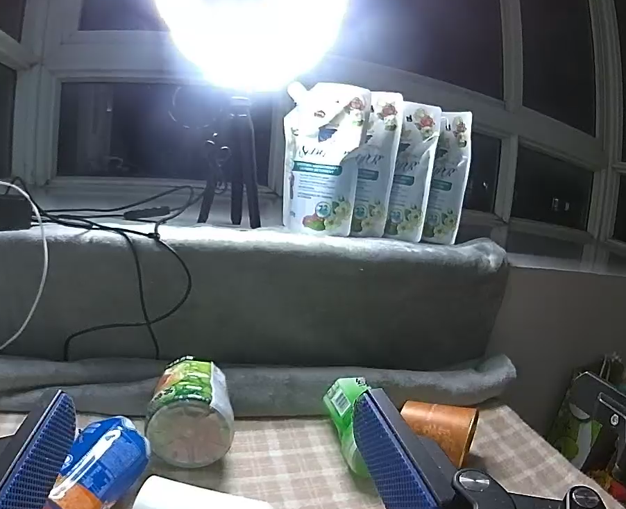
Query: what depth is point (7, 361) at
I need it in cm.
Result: 37.6 cm
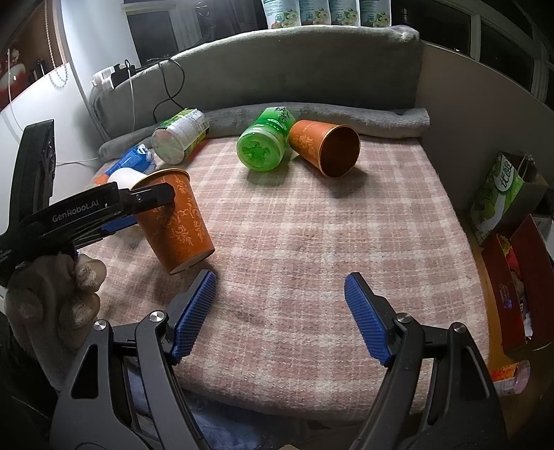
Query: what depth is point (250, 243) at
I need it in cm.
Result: 22.2 cm
